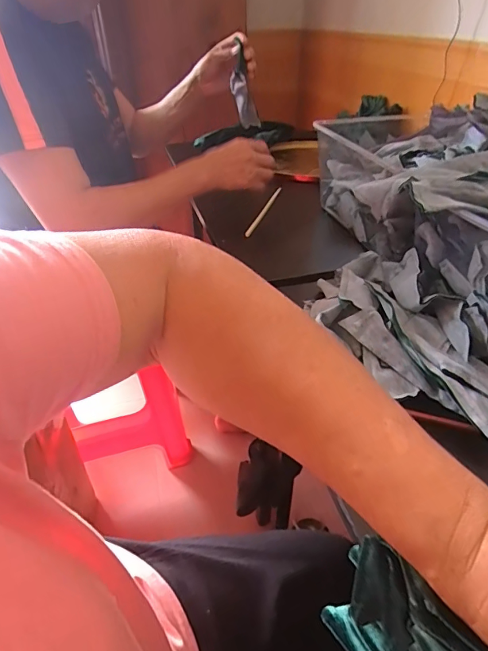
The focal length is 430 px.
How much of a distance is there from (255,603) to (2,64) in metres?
0.821

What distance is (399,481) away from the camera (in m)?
0.192

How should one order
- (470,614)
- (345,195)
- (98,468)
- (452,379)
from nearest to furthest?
1. (470,614)
2. (452,379)
3. (345,195)
4. (98,468)

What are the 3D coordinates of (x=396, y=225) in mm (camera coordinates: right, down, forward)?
(214, -140, 598)

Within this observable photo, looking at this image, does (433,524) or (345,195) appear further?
(345,195)

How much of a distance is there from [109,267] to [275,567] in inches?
16.21

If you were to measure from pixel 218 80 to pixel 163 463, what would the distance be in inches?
38.19

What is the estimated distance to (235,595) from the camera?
0.434 m

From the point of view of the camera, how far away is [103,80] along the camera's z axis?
0.965 meters

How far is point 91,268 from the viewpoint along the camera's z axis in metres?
0.215

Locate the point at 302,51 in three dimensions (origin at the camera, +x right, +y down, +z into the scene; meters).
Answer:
(0.196, -0.924, 1.434)

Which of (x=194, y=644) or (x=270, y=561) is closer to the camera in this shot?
(x=194, y=644)

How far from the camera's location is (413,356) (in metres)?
0.414

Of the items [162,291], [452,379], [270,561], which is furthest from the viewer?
[270,561]

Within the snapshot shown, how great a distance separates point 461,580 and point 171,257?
0.681ft

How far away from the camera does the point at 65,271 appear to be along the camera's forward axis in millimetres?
205

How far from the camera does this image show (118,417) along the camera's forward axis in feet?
3.616

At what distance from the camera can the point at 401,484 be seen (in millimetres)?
191

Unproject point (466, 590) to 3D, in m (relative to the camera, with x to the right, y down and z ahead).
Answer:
(0.092, 0.110, 0.176)

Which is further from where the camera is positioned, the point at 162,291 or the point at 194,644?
the point at 194,644

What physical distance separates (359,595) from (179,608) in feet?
0.852

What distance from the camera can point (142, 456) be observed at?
1.185 m

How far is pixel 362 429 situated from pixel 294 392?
3.8cm
